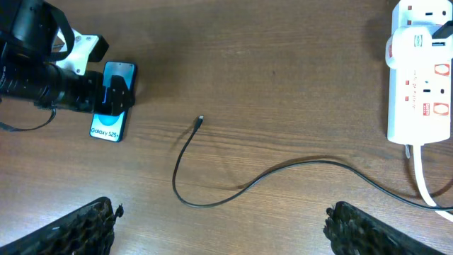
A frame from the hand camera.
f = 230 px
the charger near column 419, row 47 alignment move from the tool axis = 24.3 cm right, 4.4 cm up
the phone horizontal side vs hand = Left
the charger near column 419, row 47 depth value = 28.6 cm
